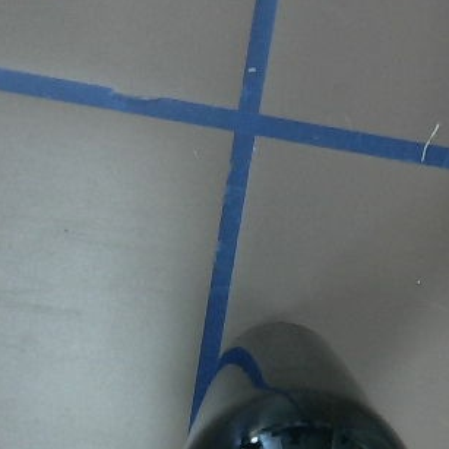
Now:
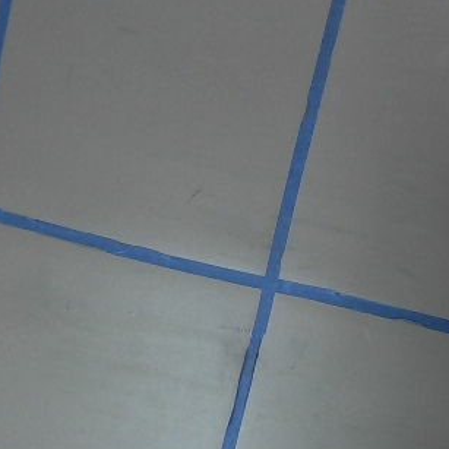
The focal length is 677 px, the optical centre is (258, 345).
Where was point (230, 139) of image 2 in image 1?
out of view
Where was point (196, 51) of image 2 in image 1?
out of view
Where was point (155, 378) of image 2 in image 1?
out of view
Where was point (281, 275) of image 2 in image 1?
out of view
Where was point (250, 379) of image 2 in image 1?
out of view
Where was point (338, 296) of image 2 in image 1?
out of view
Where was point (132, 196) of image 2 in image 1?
out of view
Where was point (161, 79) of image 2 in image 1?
out of view
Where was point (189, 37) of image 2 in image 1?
out of view
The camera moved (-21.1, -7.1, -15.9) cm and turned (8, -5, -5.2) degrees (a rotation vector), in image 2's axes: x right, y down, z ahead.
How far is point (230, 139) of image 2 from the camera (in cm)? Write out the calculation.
Match in image 1: out of view, so can't triangulate
Depth ≈ 49.6 cm
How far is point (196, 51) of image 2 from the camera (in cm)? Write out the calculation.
Match in image 1: out of view, so can't triangulate
Depth ≈ 49.1 cm
